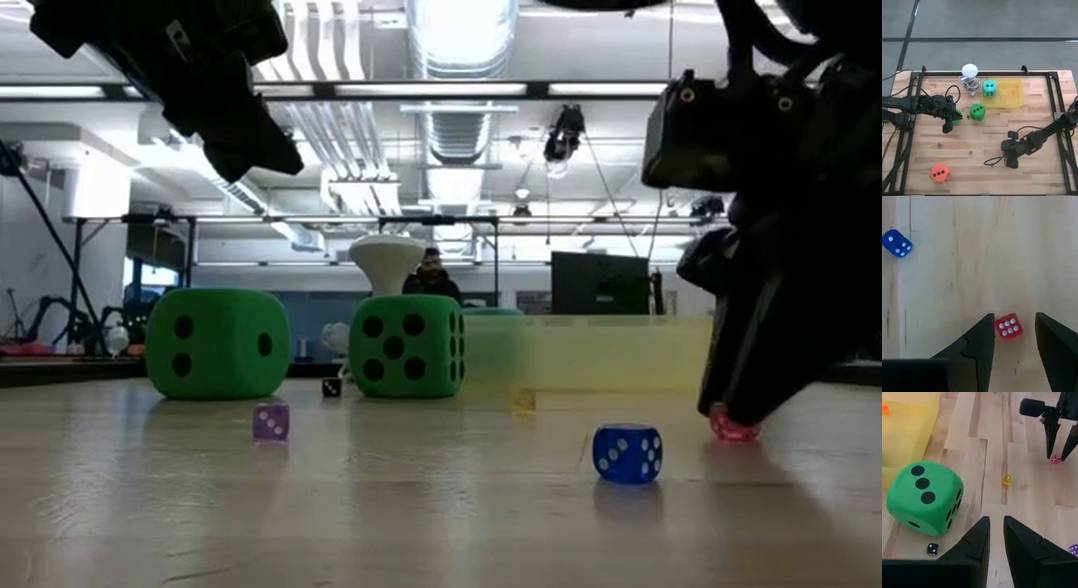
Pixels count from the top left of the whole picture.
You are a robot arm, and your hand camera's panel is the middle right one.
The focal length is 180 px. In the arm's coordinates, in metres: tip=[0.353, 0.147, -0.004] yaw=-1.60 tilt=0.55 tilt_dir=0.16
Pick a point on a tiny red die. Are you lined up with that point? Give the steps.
Tiny red die: at (1009, 326)
Going straight down, the gripper lands at: (1019, 324)
Offset right in the picture ≈ -0.007 m
Offset up in the picture ≈ -0.001 m
Picture right, in the arm's axes = (cos(yaw), sin(yaw)) = (cos(-1.60), sin(-1.60)) = (-0.029, -1.000)
Picture up, in the arm's axes = (-sin(yaw), cos(yaw)) = (1.000, -0.029)
Move = offset right × picture right + offset up × picture up = -0.007 × (-0.029, -1.000) + (-0.001) × (1.000, -0.029) = (-0.001, 0.007) m
Goal = tip + move = (0.353, 0.147) + (-0.001, 0.007) = (0.352, 0.154) m
Length of the move = √((-0.001)² + 0.007²) = 0.007 m
Lined up (within 0.02 m)? 0.007 < 0.02, so yes
